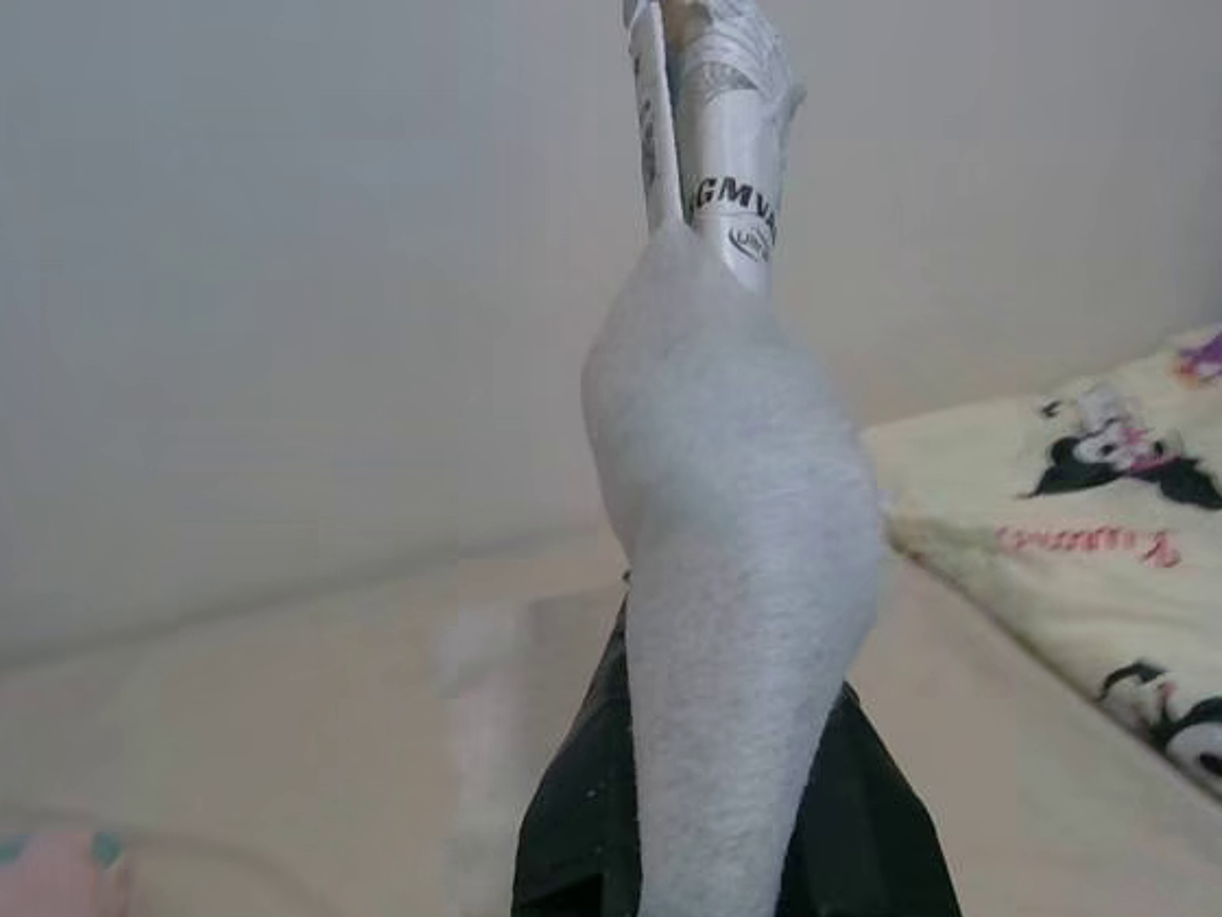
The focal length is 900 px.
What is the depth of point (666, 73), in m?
0.13
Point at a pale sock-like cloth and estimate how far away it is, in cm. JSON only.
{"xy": [736, 481], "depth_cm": 7.4}
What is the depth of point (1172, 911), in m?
0.53
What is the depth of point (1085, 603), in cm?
70.8
